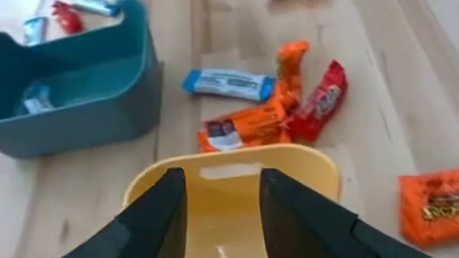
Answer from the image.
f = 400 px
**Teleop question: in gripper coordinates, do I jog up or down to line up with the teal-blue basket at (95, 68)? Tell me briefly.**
It's down.

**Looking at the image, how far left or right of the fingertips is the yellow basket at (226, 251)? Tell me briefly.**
From here, 20 millimetres right.

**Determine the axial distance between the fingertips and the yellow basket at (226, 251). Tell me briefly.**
158 millimetres.

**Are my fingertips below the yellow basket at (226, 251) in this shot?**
Nope.

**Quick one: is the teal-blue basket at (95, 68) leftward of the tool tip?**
yep

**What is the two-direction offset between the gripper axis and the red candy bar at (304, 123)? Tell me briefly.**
Shift 91 millimetres right and 69 millimetres down.

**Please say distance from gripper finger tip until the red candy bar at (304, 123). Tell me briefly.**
The red candy bar at (304, 123) is 254 millimetres away.

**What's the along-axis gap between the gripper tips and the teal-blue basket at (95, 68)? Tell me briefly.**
That'd be 372 millimetres.

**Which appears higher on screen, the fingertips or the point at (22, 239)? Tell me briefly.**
In the picture, the fingertips appear higher than the point at (22, 239).

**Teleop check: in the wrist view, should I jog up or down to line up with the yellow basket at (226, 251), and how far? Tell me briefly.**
The yellow basket at (226, 251) is 149 millimetres down.

